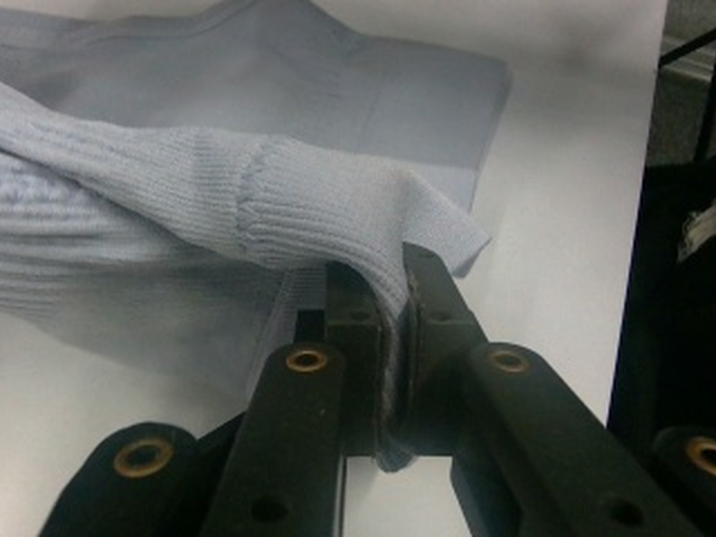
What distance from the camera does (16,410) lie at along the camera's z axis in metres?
0.183

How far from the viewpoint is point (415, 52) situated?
255mm

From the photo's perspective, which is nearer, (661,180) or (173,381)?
(173,381)

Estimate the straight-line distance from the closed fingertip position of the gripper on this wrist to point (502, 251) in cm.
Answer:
11.9

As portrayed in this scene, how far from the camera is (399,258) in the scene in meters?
0.100

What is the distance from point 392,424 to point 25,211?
3.97 inches

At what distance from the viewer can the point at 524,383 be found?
6.9cm

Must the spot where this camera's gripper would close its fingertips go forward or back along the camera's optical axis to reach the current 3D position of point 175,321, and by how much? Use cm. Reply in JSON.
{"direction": "forward", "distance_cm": 6.9}

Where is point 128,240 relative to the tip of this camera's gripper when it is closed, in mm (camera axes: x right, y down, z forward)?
(-68, -15, 20)

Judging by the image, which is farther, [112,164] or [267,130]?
[267,130]

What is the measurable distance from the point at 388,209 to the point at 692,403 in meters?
0.178

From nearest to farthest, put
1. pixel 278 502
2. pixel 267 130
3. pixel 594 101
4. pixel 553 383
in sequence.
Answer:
1. pixel 278 502
2. pixel 553 383
3. pixel 267 130
4. pixel 594 101

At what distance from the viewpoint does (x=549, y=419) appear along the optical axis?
0.062m

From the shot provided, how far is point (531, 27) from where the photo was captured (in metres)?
0.268

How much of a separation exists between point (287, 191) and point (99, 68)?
201 millimetres

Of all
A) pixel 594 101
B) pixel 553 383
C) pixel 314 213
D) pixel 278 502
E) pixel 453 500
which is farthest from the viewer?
pixel 594 101

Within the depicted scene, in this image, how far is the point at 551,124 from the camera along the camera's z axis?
244mm

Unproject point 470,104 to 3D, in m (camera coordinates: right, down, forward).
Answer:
(0.056, -0.082, 0.244)

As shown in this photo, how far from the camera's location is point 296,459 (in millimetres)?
54

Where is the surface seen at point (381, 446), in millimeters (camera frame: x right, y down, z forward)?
(4, 32, 88)

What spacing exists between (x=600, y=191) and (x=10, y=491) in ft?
0.900

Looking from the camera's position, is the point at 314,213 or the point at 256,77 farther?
the point at 256,77

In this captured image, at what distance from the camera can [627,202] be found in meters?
0.228

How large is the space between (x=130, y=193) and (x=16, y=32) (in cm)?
22.1

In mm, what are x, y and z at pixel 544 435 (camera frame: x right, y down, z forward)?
(22, 20, 59)

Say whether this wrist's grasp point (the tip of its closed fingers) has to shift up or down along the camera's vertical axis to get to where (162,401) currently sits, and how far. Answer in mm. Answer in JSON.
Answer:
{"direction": "down", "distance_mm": 45}

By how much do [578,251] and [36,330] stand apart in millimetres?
234
